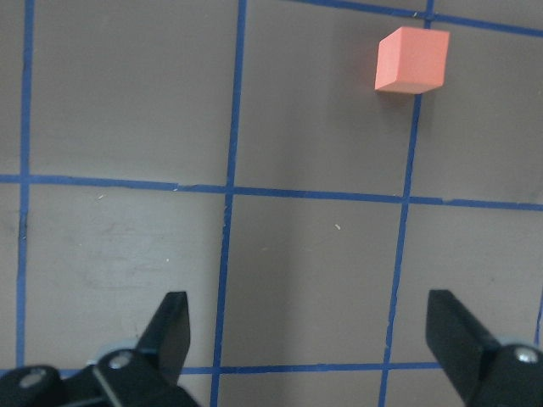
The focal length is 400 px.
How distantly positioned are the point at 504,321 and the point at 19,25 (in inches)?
29.48

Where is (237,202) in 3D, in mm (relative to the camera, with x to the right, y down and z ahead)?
(-51, 0, 506)

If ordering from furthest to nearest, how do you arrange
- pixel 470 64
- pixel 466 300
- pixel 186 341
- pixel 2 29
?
1. pixel 466 300
2. pixel 470 64
3. pixel 2 29
4. pixel 186 341

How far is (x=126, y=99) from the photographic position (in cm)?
47.2

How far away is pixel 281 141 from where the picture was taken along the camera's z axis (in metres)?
0.506

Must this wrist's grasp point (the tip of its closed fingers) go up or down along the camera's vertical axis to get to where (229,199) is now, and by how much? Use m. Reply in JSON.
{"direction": "up", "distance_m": 0.042}

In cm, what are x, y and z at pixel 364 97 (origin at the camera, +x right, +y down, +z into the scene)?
(11.2, -13.7, 51.7)

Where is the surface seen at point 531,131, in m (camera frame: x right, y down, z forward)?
(0.359, -0.100, 0.560)

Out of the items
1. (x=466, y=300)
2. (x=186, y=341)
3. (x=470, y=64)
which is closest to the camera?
(x=186, y=341)

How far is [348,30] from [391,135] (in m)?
0.145

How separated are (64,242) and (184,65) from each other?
0.845ft

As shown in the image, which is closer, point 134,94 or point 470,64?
point 134,94

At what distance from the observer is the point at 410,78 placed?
0.461 metres

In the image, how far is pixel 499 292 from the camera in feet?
1.911

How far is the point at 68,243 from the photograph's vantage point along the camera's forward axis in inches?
18.86

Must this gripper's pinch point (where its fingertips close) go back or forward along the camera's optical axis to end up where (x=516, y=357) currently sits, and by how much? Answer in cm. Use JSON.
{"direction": "back", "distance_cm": 6.1}

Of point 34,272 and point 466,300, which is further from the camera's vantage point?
point 466,300

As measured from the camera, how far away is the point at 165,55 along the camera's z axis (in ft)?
1.552

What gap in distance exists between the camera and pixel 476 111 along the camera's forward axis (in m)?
0.543

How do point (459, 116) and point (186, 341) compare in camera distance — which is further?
point (459, 116)

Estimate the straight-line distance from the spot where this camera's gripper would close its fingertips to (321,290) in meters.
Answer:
0.390

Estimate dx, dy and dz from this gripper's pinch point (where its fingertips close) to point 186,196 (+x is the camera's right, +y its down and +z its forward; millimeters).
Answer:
(-126, -46, 336)

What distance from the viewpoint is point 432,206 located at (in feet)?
1.802

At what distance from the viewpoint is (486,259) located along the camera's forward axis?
1.879 ft

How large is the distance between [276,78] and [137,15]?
177 millimetres

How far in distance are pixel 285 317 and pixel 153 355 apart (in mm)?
442

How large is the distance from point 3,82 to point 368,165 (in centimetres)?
44.8
